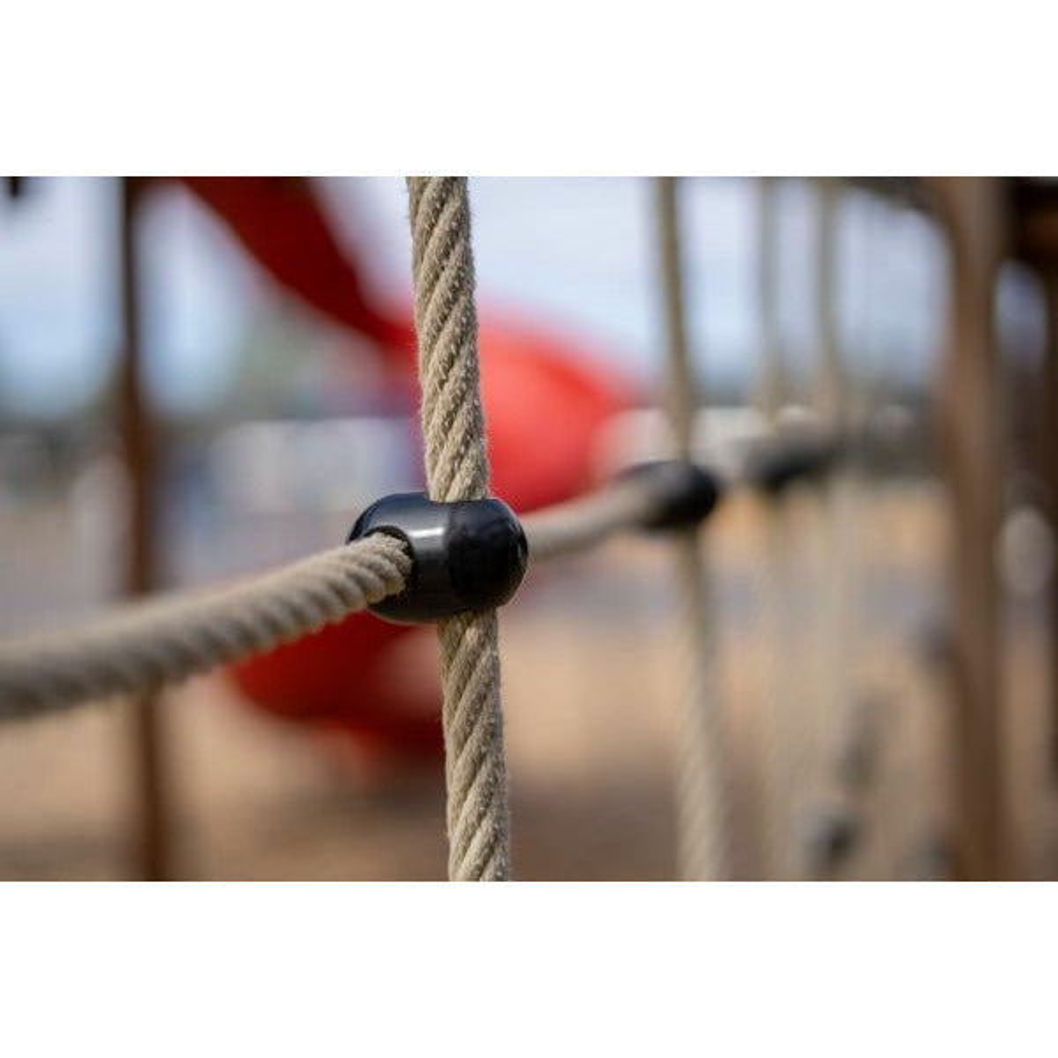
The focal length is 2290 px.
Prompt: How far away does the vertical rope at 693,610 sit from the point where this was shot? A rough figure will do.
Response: 1067 millimetres

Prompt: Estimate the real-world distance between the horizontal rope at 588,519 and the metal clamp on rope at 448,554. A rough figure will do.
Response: 223 millimetres

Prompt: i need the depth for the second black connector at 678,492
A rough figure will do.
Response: 1018 millimetres

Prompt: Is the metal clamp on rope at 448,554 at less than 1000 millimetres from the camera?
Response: Yep

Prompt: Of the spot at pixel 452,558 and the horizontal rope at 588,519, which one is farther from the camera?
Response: The horizontal rope at 588,519

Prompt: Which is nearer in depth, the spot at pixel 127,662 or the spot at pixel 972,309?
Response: The spot at pixel 127,662

